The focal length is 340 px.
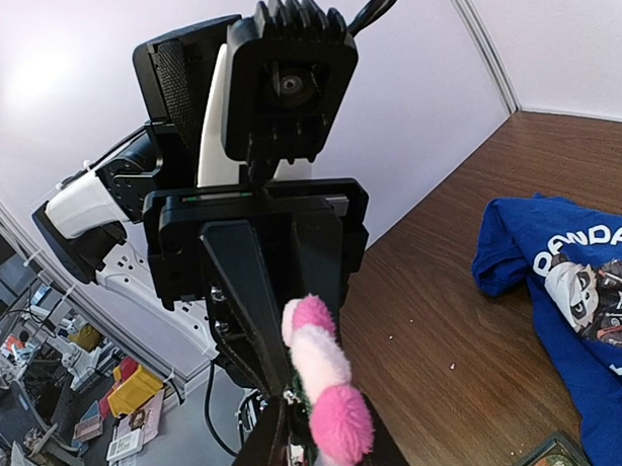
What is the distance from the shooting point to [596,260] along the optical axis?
28.0cm

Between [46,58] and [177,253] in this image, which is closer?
[177,253]

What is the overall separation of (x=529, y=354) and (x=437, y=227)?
0.303 m

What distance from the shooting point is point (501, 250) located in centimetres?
40.0

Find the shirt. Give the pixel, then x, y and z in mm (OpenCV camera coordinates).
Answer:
(566, 280), at (273, 52, 294)

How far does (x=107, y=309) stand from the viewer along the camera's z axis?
1.912 feet

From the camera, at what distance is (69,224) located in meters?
0.327

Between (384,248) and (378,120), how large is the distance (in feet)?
0.797

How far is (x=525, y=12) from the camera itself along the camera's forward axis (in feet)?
1.600

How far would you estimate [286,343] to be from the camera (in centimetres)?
10.0

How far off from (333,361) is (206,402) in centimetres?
61.4

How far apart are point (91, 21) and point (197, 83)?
48.0 cm

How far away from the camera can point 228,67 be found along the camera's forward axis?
0.270ft

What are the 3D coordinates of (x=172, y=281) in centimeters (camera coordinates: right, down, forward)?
(-6.1, 2.1, 14.3)

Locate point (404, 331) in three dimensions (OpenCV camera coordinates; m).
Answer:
(0.132, 0.139, 0.459)

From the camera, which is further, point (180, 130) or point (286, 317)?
point (180, 130)

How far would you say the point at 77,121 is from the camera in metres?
0.466
